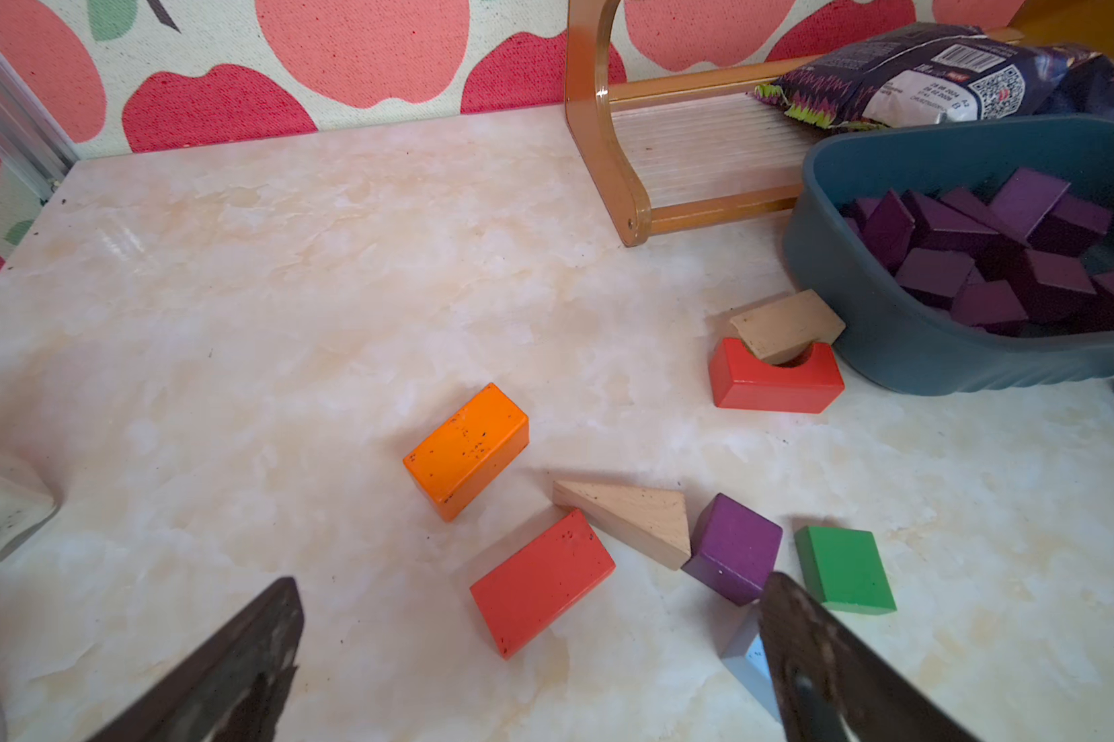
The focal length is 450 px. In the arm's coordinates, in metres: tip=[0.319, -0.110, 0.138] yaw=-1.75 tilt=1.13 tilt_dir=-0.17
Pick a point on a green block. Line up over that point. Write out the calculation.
Green block: at (844, 573)
Going straight down, the gripper lands at: (530, 655)
Error right in the image ≈ 0.137 m
Error up in the image ≈ 0.027 m
Image right, in the arm's axes = (cos(yaw), sin(yaw)) = (cos(-1.75), sin(-1.75)) = (-0.178, -0.984)
Image up, in the arm's axes = (-sin(yaw), cos(yaw)) = (0.984, -0.178)
Move = error right × image right + error up × image up = 0.137 × (-0.178, -0.984) + 0.027 × (0.984, -0.178) = (0.002, -0.140) m
New position = tip + move = (0.319, -0.110) + (0.002, -0.140) = (0.321, -0.250) m
Length of the move = √(0.002² + (-0.140)²) = 0.140 m
Lined up already (within 0.02 m)? 0.140 ≥ 0.02, so no
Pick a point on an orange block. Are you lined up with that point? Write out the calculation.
Orange block: at (472, 447)
Going straight down, the gripper lands at: (530, 655)
Error right in the image ≈ -0.027 m
Error up in the image ≈ 0.077 m
Image right, in the arm's axes = (cos(yaw), sin(yaw)) = (cos(-1.75), sin(-1.75)) = (-0.178, -0.984)
Image up, in the arm's axes = (-sin(yaw), cos(yaw)) = (0.984, -0.178)
Move = error right × image right + error up × image up = -0.027 × (-0.178, -0.984) + 0.077 × (0.984, -0.178) = (0.081, 0.013) m
New position = tip + move = (0.319, -0.110) + (0.081, 0.013) = (0.400, -0.097) m
Length of the move = √(0.081² + 0.013²) = 0.082 m
Lined up (within 0.02 m)? 0.082 ≥ 0.02, so no
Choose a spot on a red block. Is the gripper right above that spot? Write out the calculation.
Red block: at (799, 386)
Going straight down, the gripper lands at: (530, 655)
Error right in the image ≈ 0.142 m
Error up in the image ≈ 0.109 m
Image right, in the arm's axes = (cos(yaw), sin(yaw)) = (cos(-1.75), sin(-1.75)) = (-0.178, -0.984)
Image up, in the arm's axes = (-sin(yaw), cos(yaw)) = (0.984, -0.178)
Move = error right × image right + error up × image up = 0.142 × (-0.178, -0.984) + 0.109 × (0.984, -0.178) = (0.082, -0.159) m
New position = tip + move = (0.319, -0.110) + (0.082, -0.159) = (0.401, -0.269) m
Length of the move = √(0.082² + (-0.159)²) = 0.179 m
Lined up (within 0.02 m)? 0.179 ≥ 0.02, so no
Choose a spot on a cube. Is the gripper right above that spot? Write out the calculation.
Cube: at (736, 540)
Going straight down, the gripper lands at: (530, 655)
Error right in the image ≈ 0.088 m
Error up in the image ≈ 0.036 m
Image right, in the arm's axes = (cos(yaw), sin(yaw)) = (cos(-1.75), sin(-1.75)) = (-0.178, -0.984)
Image up, in the arm's axes = (-sin(yaw), cos(yaw)) = (0.984, -0.178)
Move = error right × image right + error up × image up = 0.088 × (-0.178, -0.984) + 0.036 × (0.984, -0.178) = (0.020, -0.093) m
New position = tip + move = (0.319, -0.110) + (0.020, -0.093) = (0.339, -0.203) m
Length of the move = √(0.020² + (-0.093)²) = 0.095 m
Lined up (within 0.02 m)? 0.095 ≥ 0.02, so no
